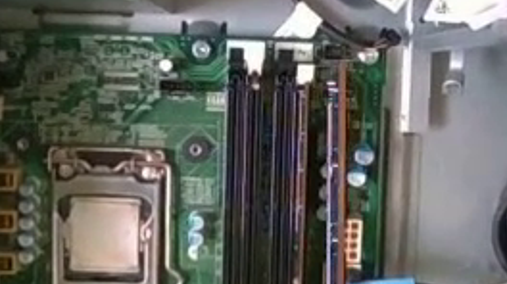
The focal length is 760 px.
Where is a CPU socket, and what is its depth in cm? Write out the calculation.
Position in the image: (112, 190)
Endpoints: (52, 224), (168, 224)
Size in pixels = 168 - 52 = 116 px
Real size ≈ 5.0 cm
Distance = focal length · real size / size in pixels = 760 · 5.0 / 116 = 32.8 cm
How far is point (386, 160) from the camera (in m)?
0.344
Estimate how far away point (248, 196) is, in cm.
32.6
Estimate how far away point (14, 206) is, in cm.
33.1
